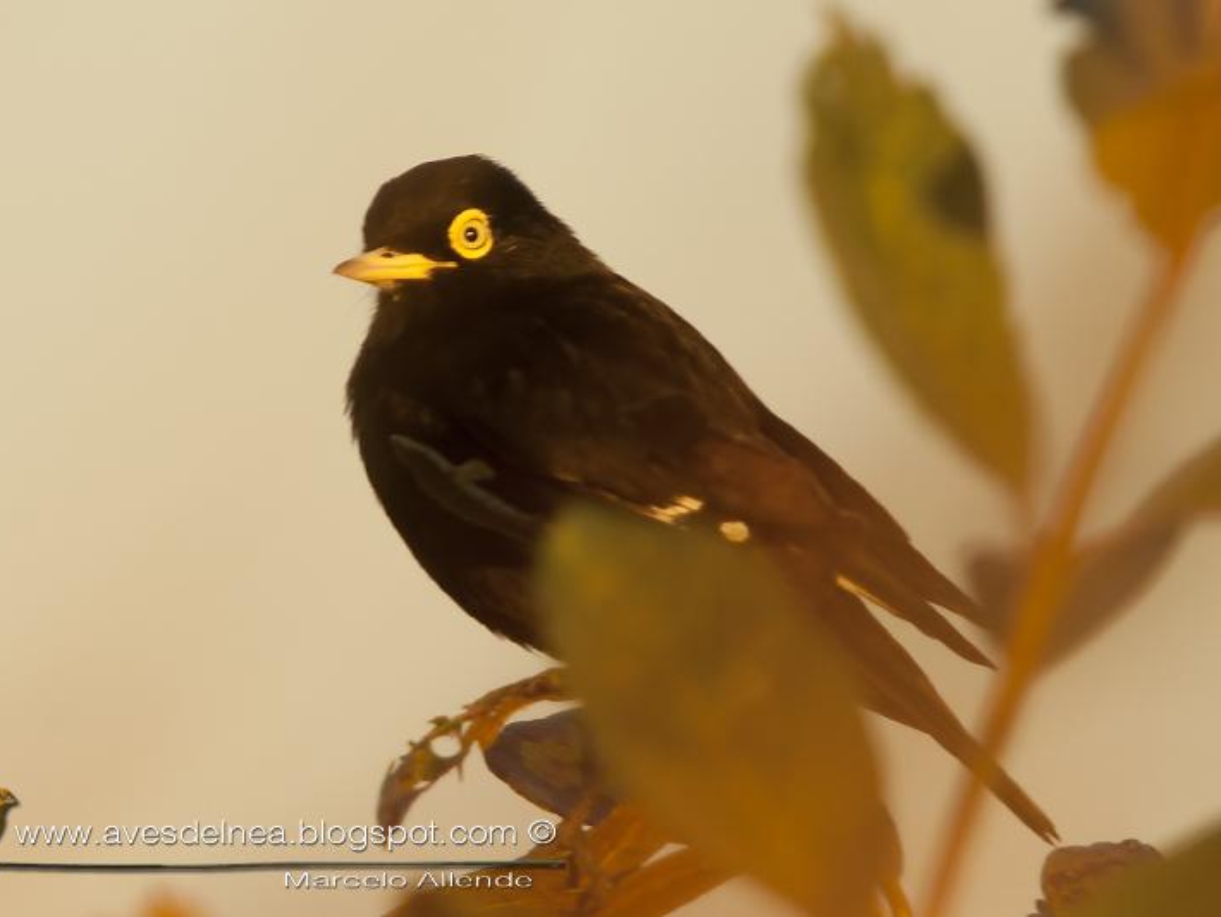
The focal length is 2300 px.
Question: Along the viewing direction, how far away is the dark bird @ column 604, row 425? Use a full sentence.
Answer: The depth of the dark bird @ column 604, row 425 is 39.2 cm.

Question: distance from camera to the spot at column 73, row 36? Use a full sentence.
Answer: The photo places the spot at column 73, row 36 at a depth of 50.7 cm.

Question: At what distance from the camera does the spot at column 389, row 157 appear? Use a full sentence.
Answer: By my estimate, the spot at column 389, row 157 is 48.7 cm from the camera.

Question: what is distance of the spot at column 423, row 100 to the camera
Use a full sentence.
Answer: In this image, the depth of the spot at column 423, row 100 is roughly 49.3 cm.

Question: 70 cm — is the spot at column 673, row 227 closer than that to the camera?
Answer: Yes.

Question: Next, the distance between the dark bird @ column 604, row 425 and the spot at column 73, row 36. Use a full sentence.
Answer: The direct distance between the dark bird @ column 604, row 425 and the spot at column 73, row 36 works out to 18.4 cm.

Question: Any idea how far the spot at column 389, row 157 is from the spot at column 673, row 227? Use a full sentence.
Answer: The spot at column 389, row 157 and the spot at column 673, row 227 are 6.4 cm apart.

